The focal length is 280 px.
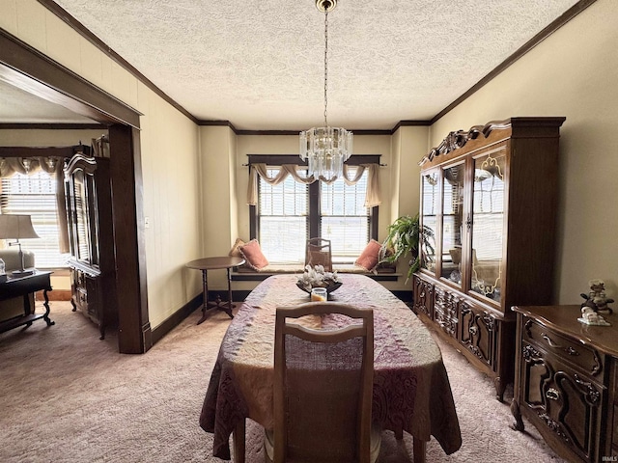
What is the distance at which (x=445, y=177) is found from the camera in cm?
291

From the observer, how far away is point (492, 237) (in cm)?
219

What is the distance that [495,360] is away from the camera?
6.94 feet

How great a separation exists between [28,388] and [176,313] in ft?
4.60

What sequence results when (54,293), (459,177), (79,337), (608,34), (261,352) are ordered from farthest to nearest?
1. (54,293)
2. (79,337)
3. (459,177)
4. (608,34)
5. (261,352)

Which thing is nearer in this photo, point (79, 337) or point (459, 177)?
point (459, 177)

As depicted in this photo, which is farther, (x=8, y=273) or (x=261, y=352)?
(x=8, y=273)

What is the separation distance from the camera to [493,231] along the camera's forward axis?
2.17 meters

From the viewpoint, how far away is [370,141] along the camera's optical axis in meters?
4.62

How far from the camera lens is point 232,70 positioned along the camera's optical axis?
2.66 metres

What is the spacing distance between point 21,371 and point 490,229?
4.25 metres

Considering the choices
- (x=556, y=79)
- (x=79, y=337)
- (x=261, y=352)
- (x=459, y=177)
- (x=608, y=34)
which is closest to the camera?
(x=261, y=352)

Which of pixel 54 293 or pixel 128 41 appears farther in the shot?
pixel 54 293

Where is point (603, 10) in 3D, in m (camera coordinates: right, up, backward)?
(1.79, 1.34, -1.69)

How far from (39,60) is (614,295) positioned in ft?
12.4

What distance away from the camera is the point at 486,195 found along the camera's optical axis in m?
2.28

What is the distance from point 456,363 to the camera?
2643mm

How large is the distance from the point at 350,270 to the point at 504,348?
2408 millimetres

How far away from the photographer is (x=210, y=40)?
85.8 inches

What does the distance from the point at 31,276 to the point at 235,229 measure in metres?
2.50

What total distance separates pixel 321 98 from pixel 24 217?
3803 mm

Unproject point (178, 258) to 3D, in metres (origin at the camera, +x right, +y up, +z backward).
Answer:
(-1.70, -0.36, -3.62)

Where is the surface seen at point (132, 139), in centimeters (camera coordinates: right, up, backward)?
(-169, 88, -268)
